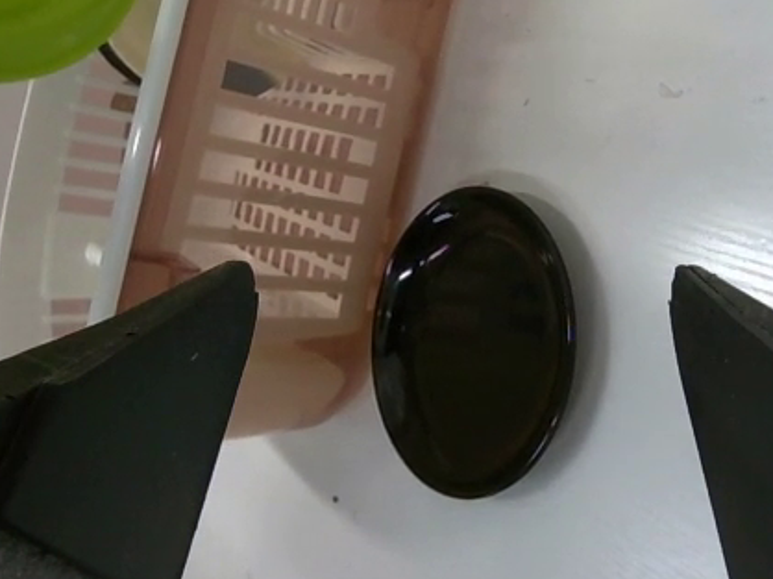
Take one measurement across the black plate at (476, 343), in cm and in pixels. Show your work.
Actual size ~ 14.7 cm
Opposite edges: (474, 187), (474, 498)
Size in pixels = 498 - 187 = 311 px
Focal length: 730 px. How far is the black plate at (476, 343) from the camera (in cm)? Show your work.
Depth = focal length * actual size / size in pixels = 730 * 14.7 / 311 = 34.5 cm
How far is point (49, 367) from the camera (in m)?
0.089
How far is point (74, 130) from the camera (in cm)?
56.8
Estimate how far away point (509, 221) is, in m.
0.350
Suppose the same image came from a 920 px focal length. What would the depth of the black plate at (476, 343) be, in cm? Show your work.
Depth = focal length * actual size / size in pixels = 920 * 14.7 / 311 = 43.5 cm
